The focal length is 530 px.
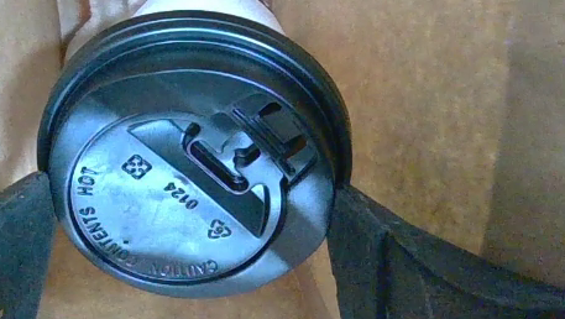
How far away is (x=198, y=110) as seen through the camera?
4.98 inches

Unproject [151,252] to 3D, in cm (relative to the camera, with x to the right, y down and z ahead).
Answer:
(-3.7, 2.6, 14.7)

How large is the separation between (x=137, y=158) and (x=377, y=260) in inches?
2.53

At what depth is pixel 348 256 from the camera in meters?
0.126

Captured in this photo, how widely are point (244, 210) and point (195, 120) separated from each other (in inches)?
1.15

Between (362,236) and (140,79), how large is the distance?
61 mm

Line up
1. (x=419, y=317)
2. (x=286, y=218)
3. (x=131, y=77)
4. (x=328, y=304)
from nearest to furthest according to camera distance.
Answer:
(x=419, y=317), (x=131, y=77), (x=286, y=218), (x=328, y=304)

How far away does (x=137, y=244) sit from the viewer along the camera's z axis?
0.146m

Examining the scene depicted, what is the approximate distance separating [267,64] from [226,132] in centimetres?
2.0

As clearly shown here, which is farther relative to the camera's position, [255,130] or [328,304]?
[328,304]

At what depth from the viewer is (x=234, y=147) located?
132 mm

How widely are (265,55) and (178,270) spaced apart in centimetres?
6.6

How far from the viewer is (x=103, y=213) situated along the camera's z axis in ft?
0.458

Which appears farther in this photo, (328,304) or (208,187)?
(328,304)

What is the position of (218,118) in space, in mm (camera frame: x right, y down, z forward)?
(-16, -10, 128)

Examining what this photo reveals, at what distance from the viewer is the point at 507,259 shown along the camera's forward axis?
11.0cm

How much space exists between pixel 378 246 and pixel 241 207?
0.157 ft

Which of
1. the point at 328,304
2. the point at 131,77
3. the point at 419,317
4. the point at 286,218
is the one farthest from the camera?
the point at 328,304

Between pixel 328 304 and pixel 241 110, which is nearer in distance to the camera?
pixel 241 110

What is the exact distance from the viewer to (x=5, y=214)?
0.350 feet

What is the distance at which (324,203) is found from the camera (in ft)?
0.464

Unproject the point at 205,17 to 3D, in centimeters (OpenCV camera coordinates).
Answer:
(-1.9, -3.5, 12.9)

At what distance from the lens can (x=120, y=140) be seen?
12.9 cm
